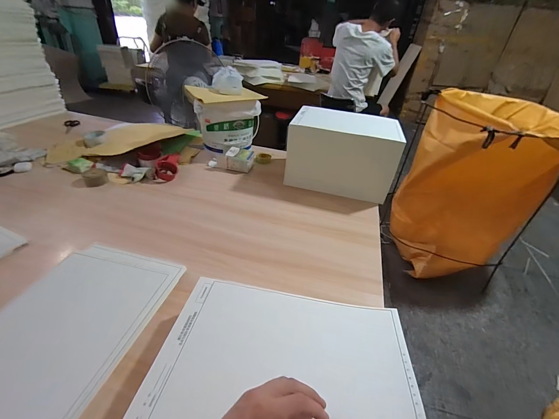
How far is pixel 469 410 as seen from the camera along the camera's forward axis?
1137 mm

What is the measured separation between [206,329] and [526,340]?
1820 millimetres

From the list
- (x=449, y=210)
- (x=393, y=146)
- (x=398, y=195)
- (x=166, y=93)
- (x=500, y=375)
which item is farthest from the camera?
(x=166, y=93)

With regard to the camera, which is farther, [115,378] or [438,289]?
[438,289]

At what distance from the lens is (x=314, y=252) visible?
2.529 ft

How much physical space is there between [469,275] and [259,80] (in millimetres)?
2141

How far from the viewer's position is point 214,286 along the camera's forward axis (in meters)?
0.510

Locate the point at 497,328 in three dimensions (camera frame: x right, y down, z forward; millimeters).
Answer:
(1201, 658, 1472)

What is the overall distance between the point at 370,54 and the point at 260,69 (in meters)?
0.947

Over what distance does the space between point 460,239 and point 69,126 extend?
2.154m

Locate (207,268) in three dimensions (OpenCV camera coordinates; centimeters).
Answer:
(-17.9, 14.7, 66.7)

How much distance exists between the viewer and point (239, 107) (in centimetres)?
106.4

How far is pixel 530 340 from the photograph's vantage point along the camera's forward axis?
143.4 cm

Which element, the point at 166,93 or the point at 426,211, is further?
the point at 166,93

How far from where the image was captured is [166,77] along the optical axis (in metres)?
2.153

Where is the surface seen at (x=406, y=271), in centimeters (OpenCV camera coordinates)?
(78.8, 38.7, 165.9)

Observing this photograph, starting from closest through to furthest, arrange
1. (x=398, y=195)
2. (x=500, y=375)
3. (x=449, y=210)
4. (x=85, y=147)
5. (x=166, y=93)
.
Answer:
(x=85, y=147), (x=500, y=375), (x=449, y=210), (x=398, y=195), (x=166, y=93)

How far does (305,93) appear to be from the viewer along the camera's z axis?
2.365 meters

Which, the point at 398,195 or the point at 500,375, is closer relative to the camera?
the point at 500,375

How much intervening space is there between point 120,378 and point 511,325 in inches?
75.80

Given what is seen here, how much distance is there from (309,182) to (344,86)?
4.570ft

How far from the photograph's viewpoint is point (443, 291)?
5.177 ft

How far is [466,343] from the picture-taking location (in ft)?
4.482
